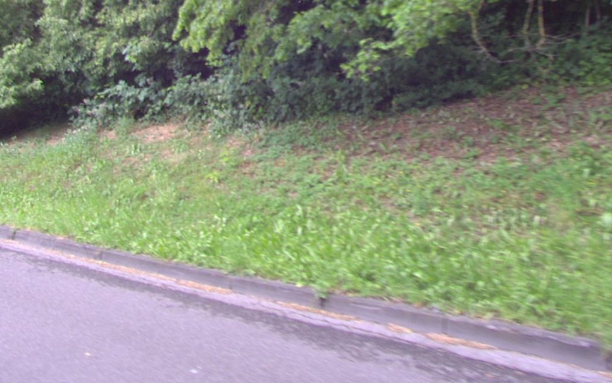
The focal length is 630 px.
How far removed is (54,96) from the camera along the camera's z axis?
13.7 meters

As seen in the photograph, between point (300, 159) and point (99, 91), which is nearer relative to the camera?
point (300, 159)

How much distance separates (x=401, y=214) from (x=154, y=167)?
16.0 ft

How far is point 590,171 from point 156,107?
327 inches

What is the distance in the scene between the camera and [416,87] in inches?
377

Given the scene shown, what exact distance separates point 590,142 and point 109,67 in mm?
9120

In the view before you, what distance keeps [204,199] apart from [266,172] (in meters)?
0.87

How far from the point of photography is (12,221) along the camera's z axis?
9.18m

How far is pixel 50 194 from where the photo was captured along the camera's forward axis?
9.74m

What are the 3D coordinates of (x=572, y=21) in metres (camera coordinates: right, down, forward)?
(4.38, -2.73, 10.50)

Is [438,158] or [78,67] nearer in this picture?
[438,158]

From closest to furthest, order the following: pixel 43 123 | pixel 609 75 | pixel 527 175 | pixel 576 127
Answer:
pixel 527 175
pixel 576 127
pixel 609 75
pixel 43 123

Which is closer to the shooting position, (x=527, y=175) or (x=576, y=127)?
(x=527, y=175)

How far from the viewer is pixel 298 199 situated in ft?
24.4

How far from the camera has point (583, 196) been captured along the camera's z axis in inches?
222

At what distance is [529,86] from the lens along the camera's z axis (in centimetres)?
895

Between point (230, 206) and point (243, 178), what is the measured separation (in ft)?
2.65

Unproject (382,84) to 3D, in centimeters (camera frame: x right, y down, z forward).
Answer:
(113, -156, 945)

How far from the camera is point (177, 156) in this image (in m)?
10.2

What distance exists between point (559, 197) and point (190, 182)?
489 cm

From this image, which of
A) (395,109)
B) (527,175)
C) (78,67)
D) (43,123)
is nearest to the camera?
(527,175)

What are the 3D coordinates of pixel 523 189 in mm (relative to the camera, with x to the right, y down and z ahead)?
(2097, -31, 6325)

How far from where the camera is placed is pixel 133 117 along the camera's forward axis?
500 inches
